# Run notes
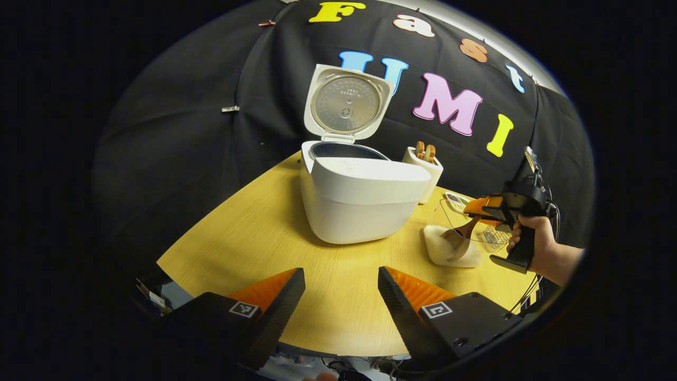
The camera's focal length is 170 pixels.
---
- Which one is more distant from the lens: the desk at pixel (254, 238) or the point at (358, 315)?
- Checking the desk at pixel (254, 238) against the point at (358, 315), the farther from the camera turns out to be the desk at pixel (254, 238).
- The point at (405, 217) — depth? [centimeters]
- The point at (405, 217) lies at roughly 33.0 cm from the camera.
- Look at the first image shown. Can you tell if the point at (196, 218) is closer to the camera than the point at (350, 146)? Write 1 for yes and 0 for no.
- 0
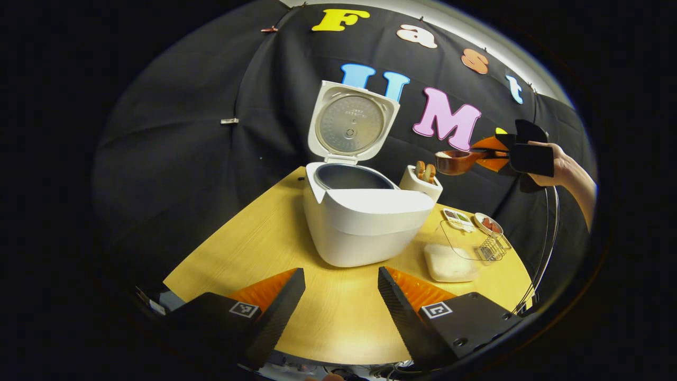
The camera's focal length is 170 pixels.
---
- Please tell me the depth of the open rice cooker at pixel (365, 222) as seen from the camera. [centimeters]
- The range from the camera to the open rice cooker at pixel (365, 222) is 25.0 cm.
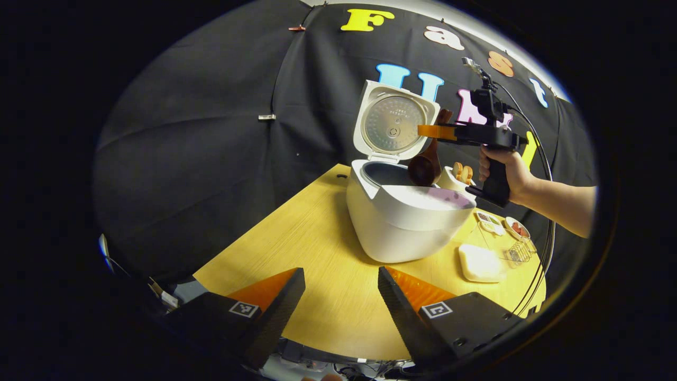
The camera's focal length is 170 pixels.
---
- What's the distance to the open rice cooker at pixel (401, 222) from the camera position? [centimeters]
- From the viewpoint of this photo, the open rice cooker at pixel (401, 222) is 25.2 cm away.
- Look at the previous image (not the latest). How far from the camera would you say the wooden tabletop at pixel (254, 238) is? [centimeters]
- The depth of the wooden tabletop at pixel (254, 238) is 36.1 cm.
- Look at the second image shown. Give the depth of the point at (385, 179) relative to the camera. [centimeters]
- The depth of the point at (385, 179) is 46.2 cm.
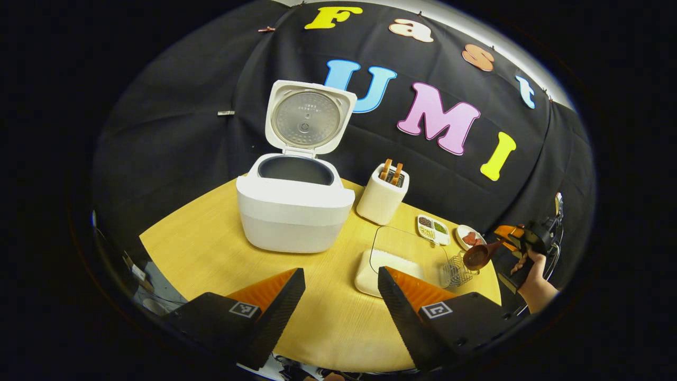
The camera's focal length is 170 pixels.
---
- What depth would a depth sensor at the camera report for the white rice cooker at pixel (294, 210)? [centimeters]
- The camera sees the white rice cooker at pixel (294, 210) at a depth of 27.3 cm.
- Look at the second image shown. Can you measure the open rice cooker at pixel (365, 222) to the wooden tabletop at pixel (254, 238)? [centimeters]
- From the open rice cooker at pixel (365, 222) to the wooden tabletop at pixel (254, 238) it is 28.0 cm.
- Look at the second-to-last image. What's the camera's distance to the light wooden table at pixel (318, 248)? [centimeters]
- Seen from the camera, the light wooden table at pixel (318, 248) lies at a depth of 35.6 cm.
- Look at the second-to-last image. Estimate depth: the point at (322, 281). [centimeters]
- The point at (322, 281) lies at roughly 28.0 cm from the camera.
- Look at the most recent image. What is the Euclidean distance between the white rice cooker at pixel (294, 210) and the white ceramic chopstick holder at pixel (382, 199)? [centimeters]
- The Euclidean distance from the white rice cooker at pixel (294, 210) to the white ceramic chopstick holder at pixel (382, 199) measures 31.0 cm.
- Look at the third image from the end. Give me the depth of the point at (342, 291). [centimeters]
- The point at (342, 291) sits 28.5 cm from the camera.
